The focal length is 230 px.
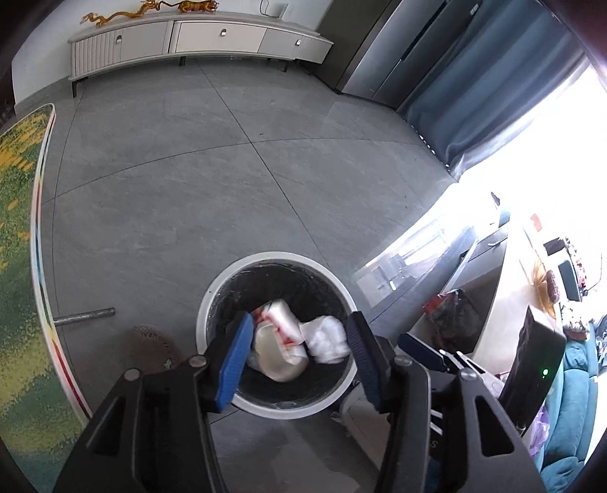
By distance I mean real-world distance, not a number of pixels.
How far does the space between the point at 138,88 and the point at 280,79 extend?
3.101 feet

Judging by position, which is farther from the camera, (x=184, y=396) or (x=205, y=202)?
(x=205, y=202)

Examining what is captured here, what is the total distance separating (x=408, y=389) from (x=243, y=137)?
97.4 centimetres

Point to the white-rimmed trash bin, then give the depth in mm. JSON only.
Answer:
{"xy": [213, 292], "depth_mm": 292}

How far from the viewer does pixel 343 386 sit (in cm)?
30.3

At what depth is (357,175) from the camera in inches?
40.03

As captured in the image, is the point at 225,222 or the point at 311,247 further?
the point at 311,247

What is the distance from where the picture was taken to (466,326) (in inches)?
21.54

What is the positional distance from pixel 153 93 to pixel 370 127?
135.9 cm

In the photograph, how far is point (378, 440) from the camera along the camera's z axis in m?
0.31

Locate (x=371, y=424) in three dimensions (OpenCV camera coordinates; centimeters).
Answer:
(12.8, 30.6, 32.7)

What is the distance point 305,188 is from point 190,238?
45.2 centimetres

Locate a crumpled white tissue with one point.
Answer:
(327, 338)

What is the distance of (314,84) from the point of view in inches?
56.57

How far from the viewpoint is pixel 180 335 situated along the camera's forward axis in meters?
0.47

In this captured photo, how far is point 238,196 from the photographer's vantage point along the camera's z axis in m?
0.70

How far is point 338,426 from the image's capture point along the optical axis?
19.56 inches

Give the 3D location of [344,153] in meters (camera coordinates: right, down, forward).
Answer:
(0.219, -0.504, 1.064)

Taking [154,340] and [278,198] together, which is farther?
[278,198]

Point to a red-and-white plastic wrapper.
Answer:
(279, 343)
